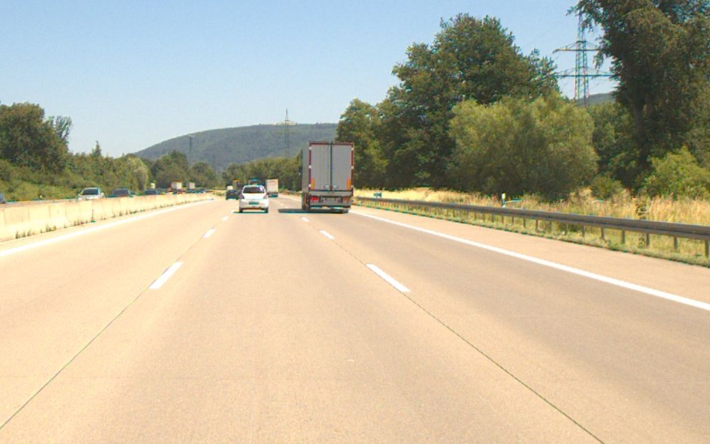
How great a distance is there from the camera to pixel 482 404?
864 cm

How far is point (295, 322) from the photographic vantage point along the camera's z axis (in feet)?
44.9

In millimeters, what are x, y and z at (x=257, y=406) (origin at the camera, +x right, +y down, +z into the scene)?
(-673, 1209, 8341)

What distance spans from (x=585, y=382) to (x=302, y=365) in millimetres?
2348

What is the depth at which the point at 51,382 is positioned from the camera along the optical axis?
923cm

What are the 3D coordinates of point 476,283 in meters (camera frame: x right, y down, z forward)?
(1.91, 0.92, 19.27)

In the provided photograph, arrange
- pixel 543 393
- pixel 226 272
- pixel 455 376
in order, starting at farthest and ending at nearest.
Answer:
pixel 226 272 > pixel 455 376 > pixel 543 393

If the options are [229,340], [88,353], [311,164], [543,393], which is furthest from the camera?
[311,164]

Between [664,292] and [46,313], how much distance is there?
917 cm

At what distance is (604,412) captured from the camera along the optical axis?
27.8 feet

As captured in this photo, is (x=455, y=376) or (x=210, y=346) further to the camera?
(x=210, y=346)

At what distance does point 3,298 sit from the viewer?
1591cm

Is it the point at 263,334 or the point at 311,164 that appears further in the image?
the point at 311,164

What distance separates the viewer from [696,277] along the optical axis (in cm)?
2104

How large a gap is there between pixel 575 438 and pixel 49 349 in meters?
5.41

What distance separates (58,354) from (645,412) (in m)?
5.17

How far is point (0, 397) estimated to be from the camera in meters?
8.55

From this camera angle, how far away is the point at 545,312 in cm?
1504

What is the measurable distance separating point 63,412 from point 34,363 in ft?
7.62

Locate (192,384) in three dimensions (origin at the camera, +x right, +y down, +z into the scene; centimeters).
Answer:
(-125, 119, 927)

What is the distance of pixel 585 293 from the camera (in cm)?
1779

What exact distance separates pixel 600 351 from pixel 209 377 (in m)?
3.93

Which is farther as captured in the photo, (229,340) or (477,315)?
(477,315)
